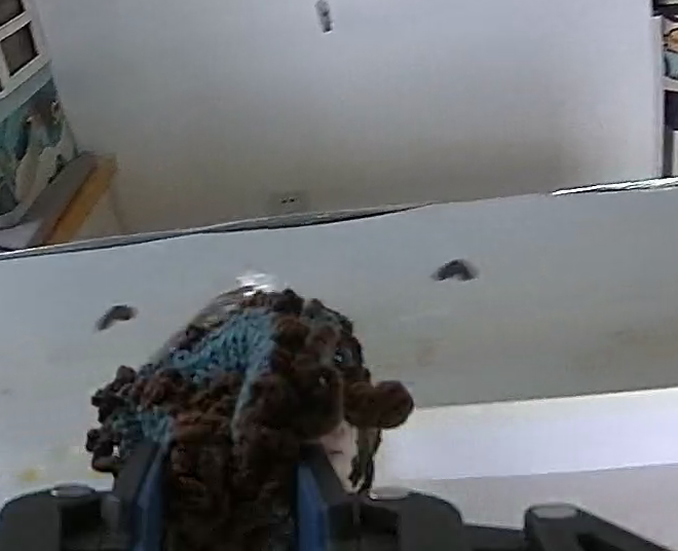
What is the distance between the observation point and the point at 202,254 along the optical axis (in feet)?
2.072

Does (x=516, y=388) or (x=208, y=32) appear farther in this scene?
(x=208, y=32)

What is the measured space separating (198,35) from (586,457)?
1190mm

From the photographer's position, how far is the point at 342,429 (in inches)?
5.39

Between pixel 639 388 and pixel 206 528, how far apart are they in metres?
0.360

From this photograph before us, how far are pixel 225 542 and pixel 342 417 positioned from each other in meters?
0.031

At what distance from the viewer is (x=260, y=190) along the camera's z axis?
153.1cm

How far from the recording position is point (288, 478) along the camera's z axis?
5.00 inches

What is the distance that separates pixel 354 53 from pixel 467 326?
0.965m

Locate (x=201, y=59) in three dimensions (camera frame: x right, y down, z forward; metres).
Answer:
(-0.252, -0.408, 1.384)

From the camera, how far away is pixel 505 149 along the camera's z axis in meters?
1.443

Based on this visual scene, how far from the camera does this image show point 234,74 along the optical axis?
4.596ft

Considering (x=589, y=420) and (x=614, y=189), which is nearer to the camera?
(x=589, y=420)

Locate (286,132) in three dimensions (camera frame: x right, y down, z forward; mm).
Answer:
(-99, -276, 1457)

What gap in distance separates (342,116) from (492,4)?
0.355m

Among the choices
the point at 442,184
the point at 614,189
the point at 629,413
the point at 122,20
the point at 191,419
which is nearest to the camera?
the point at 191,419

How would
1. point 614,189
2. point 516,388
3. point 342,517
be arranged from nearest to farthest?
point 342,517, point 516,388, point 614,189

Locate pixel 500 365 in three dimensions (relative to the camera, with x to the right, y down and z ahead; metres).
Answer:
(0.100, 0.055, 0.462)

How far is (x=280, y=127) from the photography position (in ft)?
4.768

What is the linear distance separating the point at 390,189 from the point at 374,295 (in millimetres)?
986

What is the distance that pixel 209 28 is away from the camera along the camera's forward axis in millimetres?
1350

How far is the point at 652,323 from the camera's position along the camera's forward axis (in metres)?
0.465

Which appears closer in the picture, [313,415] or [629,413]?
[313,415]
